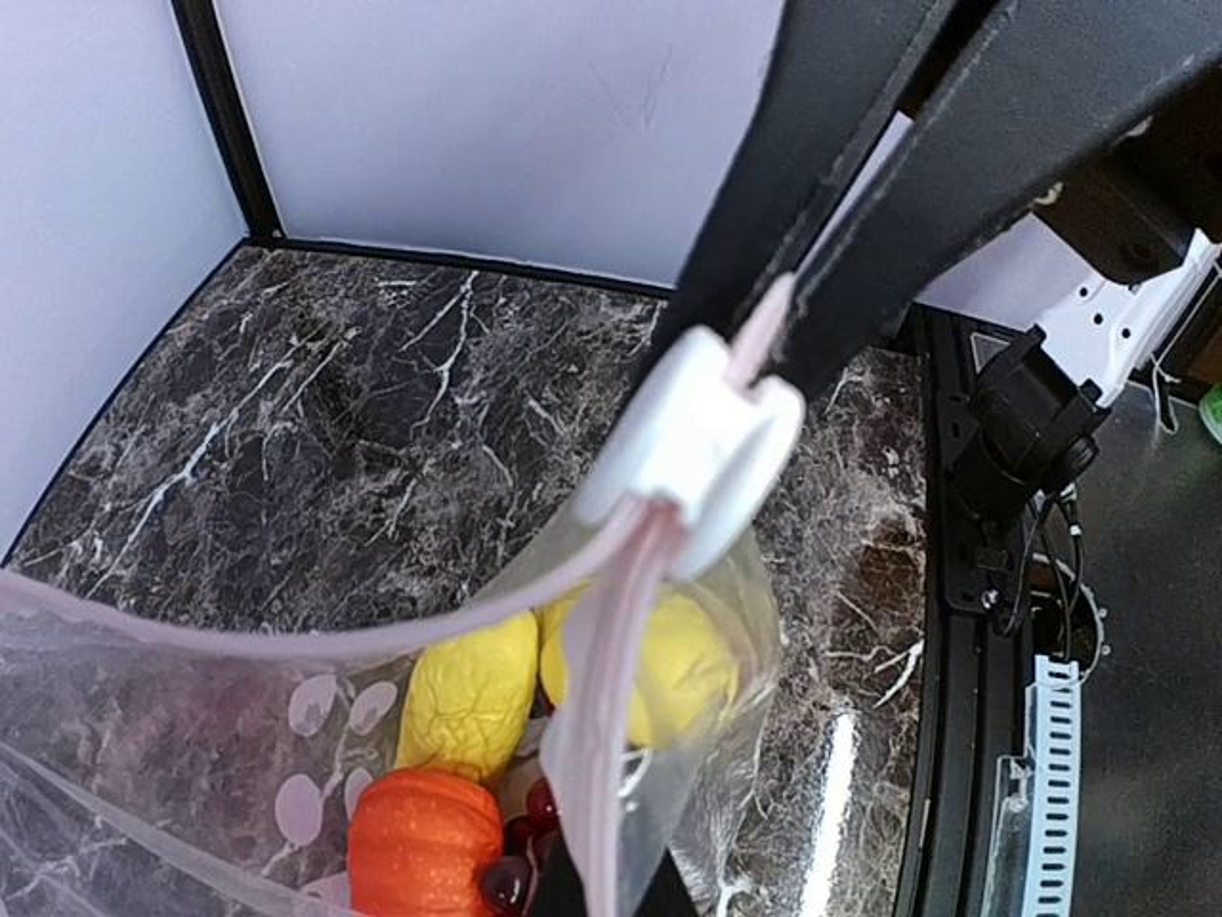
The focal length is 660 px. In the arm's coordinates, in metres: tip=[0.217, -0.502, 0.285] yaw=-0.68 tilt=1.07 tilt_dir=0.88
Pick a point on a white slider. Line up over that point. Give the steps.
White slider: at (692, 444)
Going straight down, the gripper lands at: (598, 866)
Gap right in the picture ≈ 0.004 m
Gap up in the picture ≈ 0.013 m
Picture right, in the arm's axes = (cos(yaw), sin(yaw)) = (cos(-0.68), sin(-0.68)) = (0.778, -0.629)
Picture up, in the arm's axes = (-sin(yaw), cos(yaw)) = (0.629, 0.778)
Move = gap right · picture right + gap up · picture up = 0.004 · (0.778, -0.629) + 0.013 · (0.629, 0.778) = (0.011, 0.008) m
Target = tip + move = (0.217, -0.502) + (0.011, 0.008) = (0.228, -0.494) m
Length of the move = √(0.011² + 0.008²) = 0.014 m
Lined up to begin with (within 0.02 m)? 0.014 < 0.02, so yes
